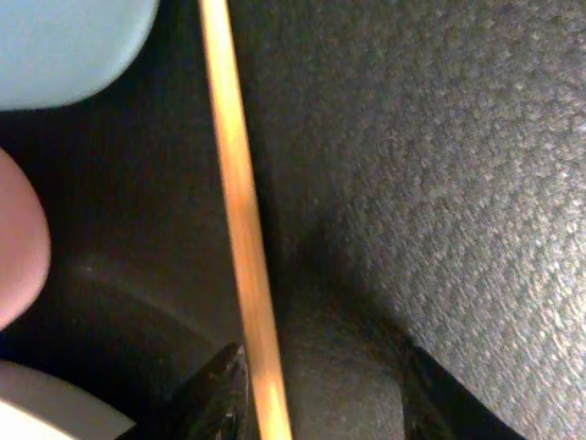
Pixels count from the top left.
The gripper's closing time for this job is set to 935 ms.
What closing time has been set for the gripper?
935 ms
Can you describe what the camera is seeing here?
A long, light wooden stick lies on a dark, textured surface, seen up close. Smooth rounded objects in pale blue, pink and white are partly visible along the left side. Dark gripper fingers show at the bottom edge.
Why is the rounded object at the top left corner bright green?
It isn't bright green; it is a pale blue.
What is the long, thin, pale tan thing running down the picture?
It looks like a wooden stick, possibly a chopstick.
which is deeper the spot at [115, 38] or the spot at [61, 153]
The spot at [61, 153].
